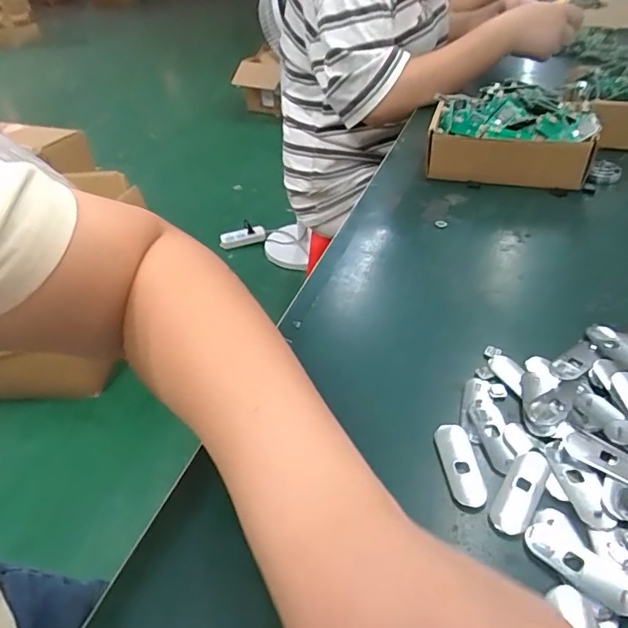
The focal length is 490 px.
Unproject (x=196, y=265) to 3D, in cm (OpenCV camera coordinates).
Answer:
(-6.6, -2.7, 27.3)

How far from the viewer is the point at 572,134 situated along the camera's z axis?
488 mm

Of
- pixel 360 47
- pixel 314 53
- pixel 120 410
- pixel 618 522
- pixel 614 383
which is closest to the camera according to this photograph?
pixel 618 522

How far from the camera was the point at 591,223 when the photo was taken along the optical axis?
462 mm

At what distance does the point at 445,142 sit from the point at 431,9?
0.422 m

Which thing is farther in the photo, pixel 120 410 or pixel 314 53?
pixel 120 410

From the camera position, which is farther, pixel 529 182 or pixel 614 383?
pixel 529 182

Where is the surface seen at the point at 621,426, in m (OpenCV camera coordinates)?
(0.168, 0.062, 0.266)

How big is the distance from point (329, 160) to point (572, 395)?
687mm

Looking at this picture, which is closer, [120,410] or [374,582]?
[374,582]

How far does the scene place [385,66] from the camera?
0.701m

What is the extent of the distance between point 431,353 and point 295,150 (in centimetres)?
59.9

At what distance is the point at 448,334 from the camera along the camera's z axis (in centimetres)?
43.1

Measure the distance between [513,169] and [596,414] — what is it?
317 millimetres

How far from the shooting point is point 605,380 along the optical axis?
0.297 m

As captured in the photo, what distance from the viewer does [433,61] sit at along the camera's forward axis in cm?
72.1

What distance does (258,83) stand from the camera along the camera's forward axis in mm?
2456

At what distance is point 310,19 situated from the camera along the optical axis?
738 mm

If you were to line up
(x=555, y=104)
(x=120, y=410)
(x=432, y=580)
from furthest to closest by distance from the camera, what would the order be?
(x=120, y=410)
(x=555, y=104)
(x=432, y=580)

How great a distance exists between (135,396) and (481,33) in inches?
39.81

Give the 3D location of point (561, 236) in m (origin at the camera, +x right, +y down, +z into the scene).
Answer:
(0.227, -0.071, 0.446)

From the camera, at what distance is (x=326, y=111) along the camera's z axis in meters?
0.840

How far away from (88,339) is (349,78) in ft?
1.962
